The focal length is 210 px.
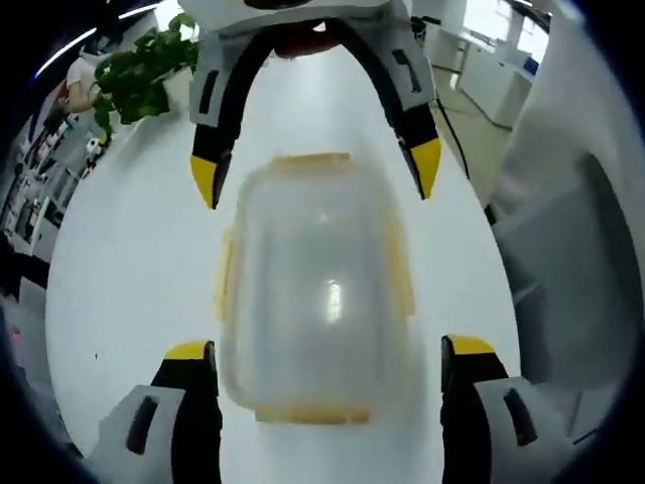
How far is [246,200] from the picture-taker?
0.772ft

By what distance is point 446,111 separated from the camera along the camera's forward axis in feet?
5.223

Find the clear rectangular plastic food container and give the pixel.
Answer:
(314, 287)

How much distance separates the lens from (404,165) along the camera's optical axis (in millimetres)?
248

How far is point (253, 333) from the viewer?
176mm

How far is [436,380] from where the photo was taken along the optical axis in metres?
0.148

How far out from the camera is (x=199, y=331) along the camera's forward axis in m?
0.175

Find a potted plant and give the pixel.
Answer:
(136, 76)

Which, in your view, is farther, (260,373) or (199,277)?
(199,277)

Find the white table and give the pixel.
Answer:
(131, 262)

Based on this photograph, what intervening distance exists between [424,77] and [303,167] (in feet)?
0.626

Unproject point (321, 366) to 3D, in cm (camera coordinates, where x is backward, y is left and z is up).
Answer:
(-16.2, 0.5, -10.6)

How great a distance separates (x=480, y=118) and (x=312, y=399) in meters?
2.639

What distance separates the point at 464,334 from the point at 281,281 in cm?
18.6

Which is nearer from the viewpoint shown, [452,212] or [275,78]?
[452,212]

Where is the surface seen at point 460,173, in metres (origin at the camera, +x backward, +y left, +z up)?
(-0.242, -0.180, 0.094)

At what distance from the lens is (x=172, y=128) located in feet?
1.121

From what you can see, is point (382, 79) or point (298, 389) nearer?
point (382, 79)

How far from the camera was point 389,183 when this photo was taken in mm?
237

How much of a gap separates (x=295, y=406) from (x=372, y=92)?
19.12 inches
